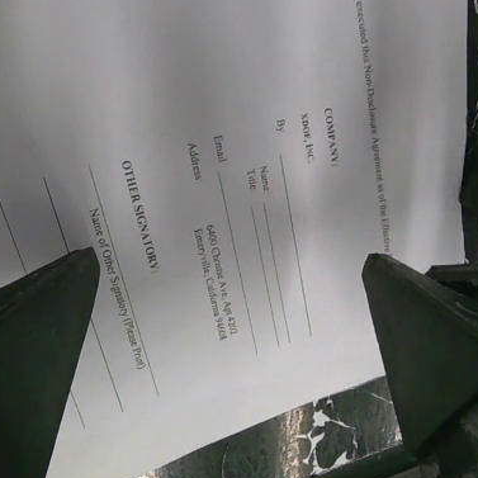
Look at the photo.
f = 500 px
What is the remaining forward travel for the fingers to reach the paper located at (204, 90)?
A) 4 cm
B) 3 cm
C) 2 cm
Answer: A
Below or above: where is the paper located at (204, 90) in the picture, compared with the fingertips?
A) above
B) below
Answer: A
